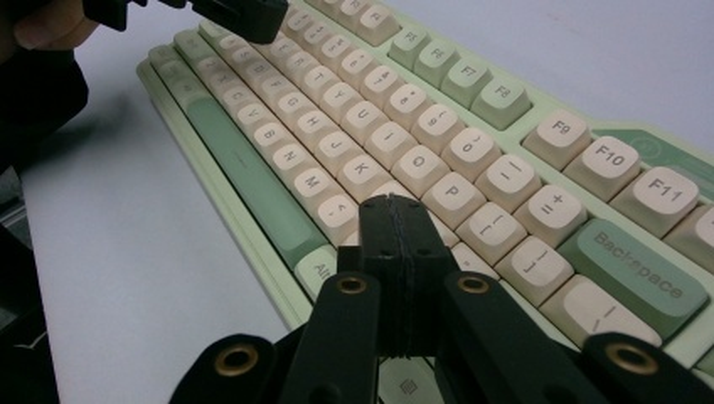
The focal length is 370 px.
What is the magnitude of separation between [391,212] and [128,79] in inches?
10.53

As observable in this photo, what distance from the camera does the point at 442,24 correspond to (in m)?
0.24

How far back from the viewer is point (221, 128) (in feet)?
0.60

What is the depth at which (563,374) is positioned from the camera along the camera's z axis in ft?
0.15

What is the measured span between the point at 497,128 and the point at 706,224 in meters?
0.07

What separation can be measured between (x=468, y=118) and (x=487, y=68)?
0.02m

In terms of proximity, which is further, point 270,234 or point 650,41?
point 650,41

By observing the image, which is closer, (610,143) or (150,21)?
(610,143)

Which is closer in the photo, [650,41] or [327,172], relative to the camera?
[327,172]

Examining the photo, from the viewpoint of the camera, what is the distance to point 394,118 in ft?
0.54

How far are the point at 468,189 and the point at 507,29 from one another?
15.0 cm

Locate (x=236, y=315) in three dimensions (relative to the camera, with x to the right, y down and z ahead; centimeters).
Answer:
(-5.2, 4.9, 15.7)

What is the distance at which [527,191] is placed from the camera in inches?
5.14

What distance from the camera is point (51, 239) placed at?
0.20 metres

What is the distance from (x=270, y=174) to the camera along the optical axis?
16.3 cm

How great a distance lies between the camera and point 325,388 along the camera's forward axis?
47 mm

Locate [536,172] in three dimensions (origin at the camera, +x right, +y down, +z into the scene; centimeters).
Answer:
(6.5, -1.0, 13.1)

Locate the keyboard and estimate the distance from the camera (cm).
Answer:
[470,143], 14.3 cm
